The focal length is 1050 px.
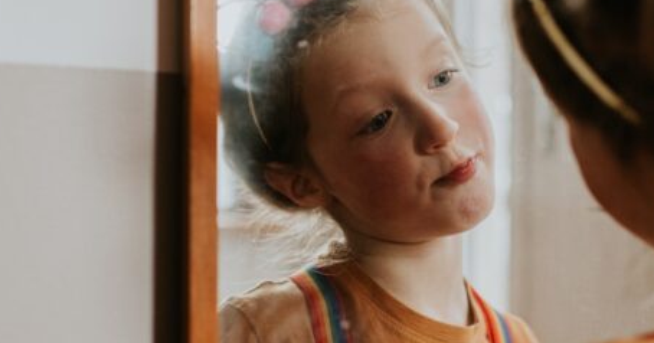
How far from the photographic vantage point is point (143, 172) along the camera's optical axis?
82 centimetres

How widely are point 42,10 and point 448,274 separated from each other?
1.23ft

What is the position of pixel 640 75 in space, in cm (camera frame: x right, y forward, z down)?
(17, 58, -5)

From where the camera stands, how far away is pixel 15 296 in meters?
0.77

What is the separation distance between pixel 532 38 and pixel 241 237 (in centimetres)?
28

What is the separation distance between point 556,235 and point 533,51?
227 millimetres

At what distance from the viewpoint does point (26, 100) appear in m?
0.77

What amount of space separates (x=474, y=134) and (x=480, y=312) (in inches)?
5.6

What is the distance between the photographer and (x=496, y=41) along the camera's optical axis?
2.75 feet

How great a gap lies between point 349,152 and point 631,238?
0.75 ft

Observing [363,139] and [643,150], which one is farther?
[363,139]

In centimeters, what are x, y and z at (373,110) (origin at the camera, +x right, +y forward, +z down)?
(4, 80, -5)

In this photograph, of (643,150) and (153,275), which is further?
(153,275)

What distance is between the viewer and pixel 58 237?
785 millimetres

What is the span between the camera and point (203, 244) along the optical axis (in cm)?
80

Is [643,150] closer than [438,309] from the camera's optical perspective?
Yes

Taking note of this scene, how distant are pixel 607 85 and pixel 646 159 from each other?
50mm

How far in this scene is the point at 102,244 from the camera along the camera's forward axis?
804mm

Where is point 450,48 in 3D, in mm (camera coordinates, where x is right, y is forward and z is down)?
(97, 822, -97)

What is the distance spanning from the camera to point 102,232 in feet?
2.64

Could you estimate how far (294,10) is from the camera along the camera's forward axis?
0.80 meters
